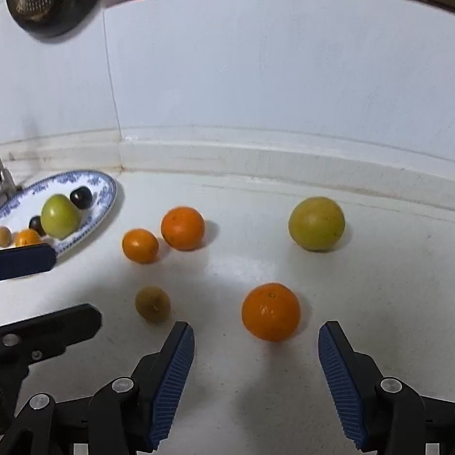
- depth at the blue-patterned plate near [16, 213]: 32.4 cm.
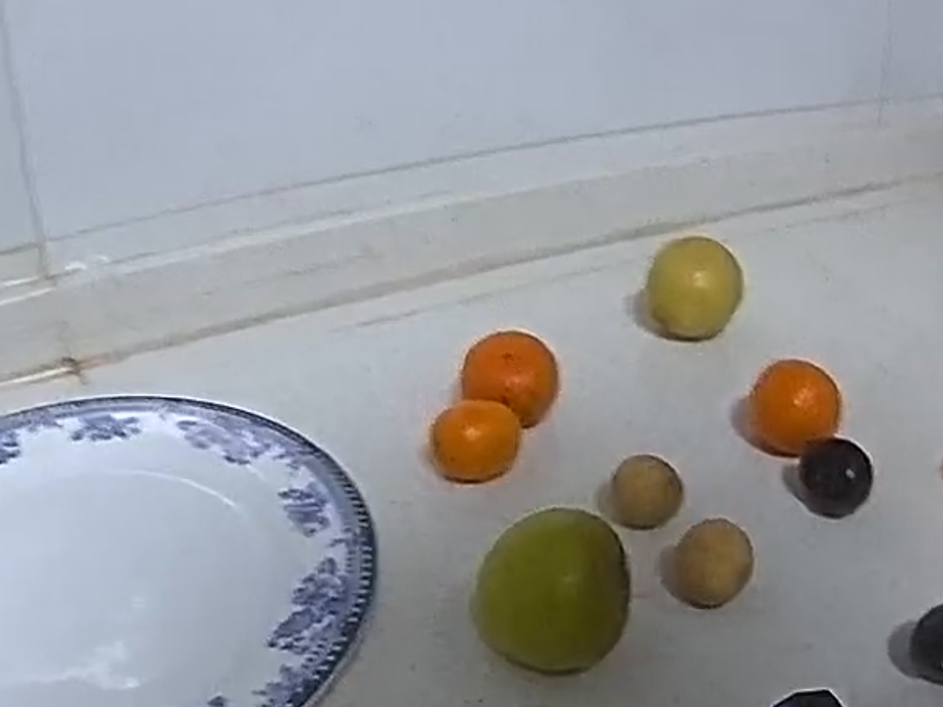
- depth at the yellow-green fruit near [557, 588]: 28.0 cm.
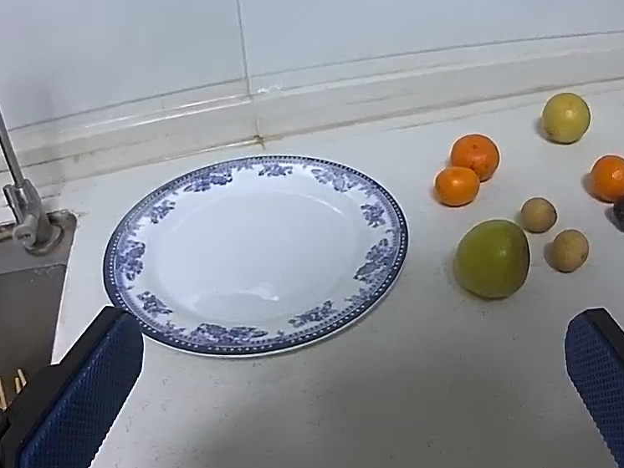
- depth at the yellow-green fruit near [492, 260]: 29.5 cm.
